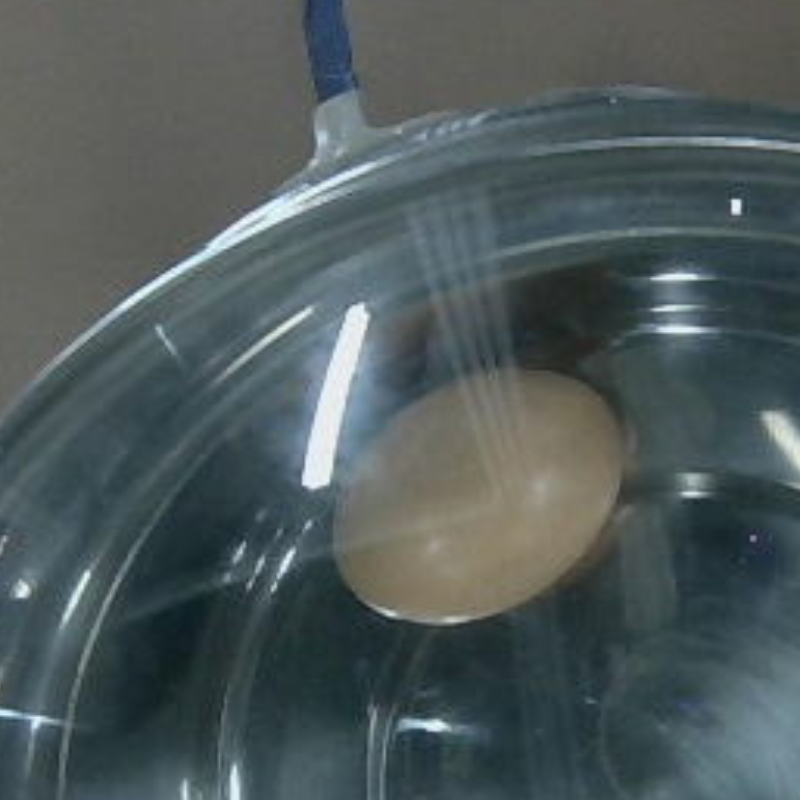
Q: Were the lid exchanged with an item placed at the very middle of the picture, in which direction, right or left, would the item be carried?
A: right
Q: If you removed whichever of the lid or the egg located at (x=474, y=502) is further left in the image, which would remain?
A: the lid
